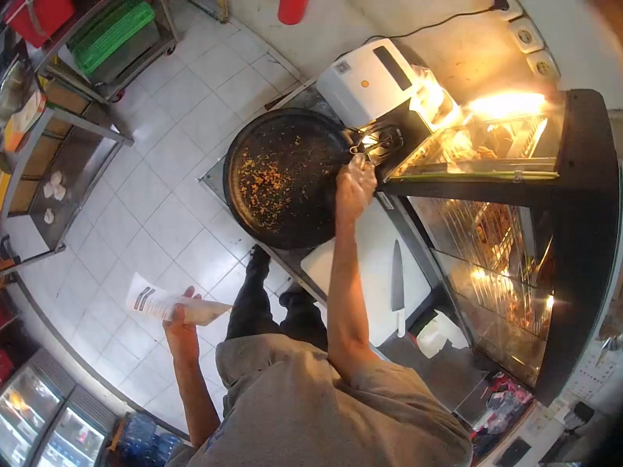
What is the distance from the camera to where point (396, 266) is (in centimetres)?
74.4

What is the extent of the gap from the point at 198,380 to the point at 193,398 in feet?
0.145

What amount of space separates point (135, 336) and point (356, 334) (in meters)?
1.616

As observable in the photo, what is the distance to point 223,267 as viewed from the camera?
136.3cm

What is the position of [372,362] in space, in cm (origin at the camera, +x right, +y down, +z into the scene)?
(10.1, 20.7, 33.9)

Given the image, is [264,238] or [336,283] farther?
[264,238]

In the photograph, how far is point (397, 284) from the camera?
75.7cm

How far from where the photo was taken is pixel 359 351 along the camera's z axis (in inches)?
14.85

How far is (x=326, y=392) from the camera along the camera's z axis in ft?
0.941

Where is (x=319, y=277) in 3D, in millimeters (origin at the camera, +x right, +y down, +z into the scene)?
(23, 121, 650)

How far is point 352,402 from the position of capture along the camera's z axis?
0.845 feet

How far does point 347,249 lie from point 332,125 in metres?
0.357

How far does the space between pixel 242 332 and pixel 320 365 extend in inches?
14.25

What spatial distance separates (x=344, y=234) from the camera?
0.492 meters

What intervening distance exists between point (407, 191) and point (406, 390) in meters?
0.430

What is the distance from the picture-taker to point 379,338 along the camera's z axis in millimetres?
749

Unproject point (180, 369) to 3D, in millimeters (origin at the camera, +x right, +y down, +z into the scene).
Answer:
(-253, 270, 366)

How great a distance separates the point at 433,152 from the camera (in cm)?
55.9

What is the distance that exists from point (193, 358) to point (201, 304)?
11.7 cm
